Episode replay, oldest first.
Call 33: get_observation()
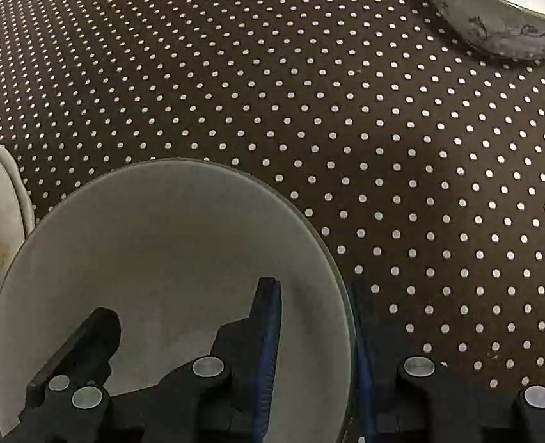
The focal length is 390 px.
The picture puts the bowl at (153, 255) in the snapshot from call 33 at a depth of 14.9 centimeters.
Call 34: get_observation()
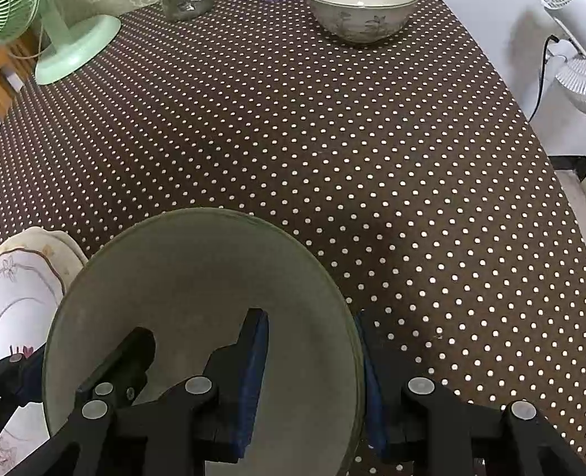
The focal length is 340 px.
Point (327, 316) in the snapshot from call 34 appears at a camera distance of 10.6 centimeters.
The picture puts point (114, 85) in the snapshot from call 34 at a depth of 35.9 centimeters.
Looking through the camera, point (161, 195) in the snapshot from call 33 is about 13.6 centimeters away.
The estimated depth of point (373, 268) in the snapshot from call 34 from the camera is 22.5 centimeters.
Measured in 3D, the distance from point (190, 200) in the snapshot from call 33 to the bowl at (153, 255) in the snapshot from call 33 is 3.1 centimeters.
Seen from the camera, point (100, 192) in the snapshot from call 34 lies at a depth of 28.3 centimeters.
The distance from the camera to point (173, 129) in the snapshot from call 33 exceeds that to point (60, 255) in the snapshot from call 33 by 8.2 centimeters.
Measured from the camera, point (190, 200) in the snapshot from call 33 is 13.5 centimeters away.
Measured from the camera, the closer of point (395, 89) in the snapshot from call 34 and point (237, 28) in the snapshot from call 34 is point (395, 89) in the snapshot from call 34.
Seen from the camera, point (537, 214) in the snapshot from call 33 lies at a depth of 16.5 centimeters.
